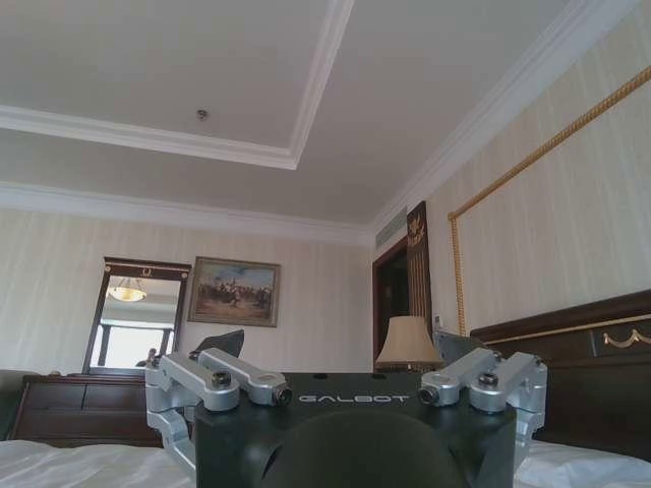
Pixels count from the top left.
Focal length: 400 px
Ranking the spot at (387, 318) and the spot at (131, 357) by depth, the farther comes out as the spot at (387, 318).
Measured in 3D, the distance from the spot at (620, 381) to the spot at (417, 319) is 1.25 m.
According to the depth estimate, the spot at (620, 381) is 1.34 m from the camera.
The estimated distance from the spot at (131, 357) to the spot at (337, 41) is 2.84 m.
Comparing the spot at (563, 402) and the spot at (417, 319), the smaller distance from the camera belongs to the spot at (563, 402).
